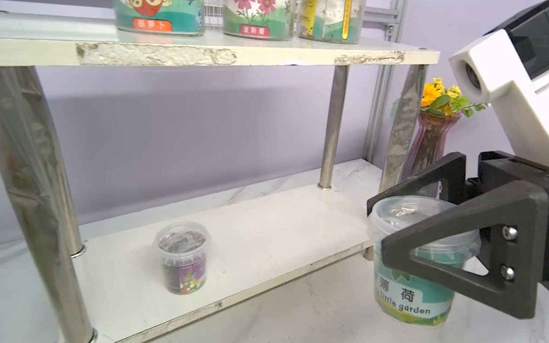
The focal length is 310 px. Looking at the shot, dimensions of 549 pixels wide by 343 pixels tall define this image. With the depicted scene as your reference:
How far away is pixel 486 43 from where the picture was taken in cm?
16.4

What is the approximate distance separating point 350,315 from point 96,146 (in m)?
0.542

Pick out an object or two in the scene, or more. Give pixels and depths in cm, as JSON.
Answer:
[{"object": "seed container", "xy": [411, 299], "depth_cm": 19.1}]

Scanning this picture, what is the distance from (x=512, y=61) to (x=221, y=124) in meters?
0.630

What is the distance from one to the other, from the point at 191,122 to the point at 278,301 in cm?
40.8

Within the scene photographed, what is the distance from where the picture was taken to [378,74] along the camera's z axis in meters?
0.928

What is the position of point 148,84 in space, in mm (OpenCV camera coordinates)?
(-239, -153, 631)

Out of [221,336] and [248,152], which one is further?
[248,152]

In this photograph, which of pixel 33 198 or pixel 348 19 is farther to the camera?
pixel 348 19

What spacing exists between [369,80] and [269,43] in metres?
0.670

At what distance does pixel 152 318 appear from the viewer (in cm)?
37.1

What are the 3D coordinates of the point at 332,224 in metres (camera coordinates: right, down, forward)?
(0.106, 0.090, 0.555)

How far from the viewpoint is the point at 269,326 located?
0.441 meters

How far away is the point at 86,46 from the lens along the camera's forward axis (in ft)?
0.744

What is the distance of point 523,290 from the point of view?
0.487 feet

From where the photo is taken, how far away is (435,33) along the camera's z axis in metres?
0.782

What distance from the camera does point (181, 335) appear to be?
424 mm

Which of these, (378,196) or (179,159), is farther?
(179,159)
